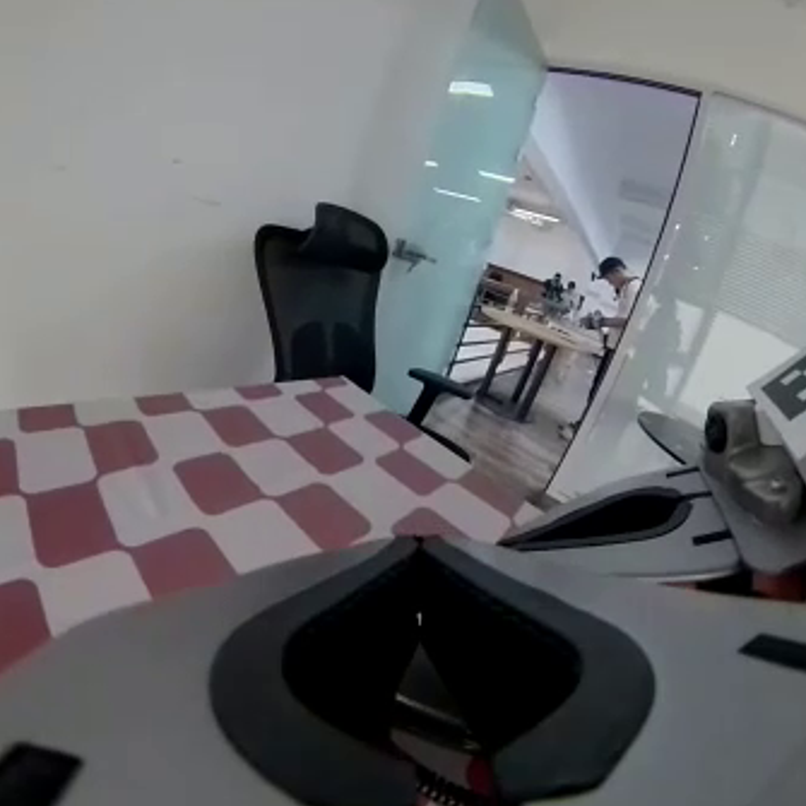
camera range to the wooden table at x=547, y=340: 2.62 meters.
